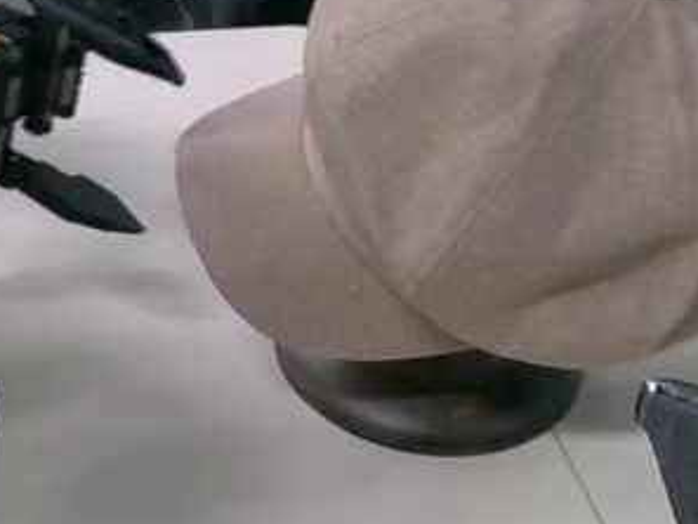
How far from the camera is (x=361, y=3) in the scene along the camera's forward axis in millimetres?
331

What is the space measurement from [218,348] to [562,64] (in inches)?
8.97

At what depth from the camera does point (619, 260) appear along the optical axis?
34.3cm

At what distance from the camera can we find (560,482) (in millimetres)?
423

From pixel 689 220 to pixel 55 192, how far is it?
277 mm

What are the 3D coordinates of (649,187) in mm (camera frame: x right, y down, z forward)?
(98, -24, 333)

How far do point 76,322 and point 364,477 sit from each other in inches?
6.88

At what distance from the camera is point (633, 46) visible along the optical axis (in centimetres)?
33.2

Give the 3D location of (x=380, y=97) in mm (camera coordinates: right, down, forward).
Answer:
(9, -55, 327)

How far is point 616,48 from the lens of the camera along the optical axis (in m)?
0.330

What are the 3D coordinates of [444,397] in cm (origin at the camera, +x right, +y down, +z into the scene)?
(4.3, 6.4, 44.4)

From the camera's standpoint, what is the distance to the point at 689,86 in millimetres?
335

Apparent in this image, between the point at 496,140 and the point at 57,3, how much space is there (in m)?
0.223

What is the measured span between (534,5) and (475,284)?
0.094 metres

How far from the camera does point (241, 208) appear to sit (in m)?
0.383

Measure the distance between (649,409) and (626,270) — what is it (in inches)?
9.75

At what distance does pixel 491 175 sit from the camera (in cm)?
32.6

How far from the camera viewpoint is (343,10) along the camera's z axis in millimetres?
334
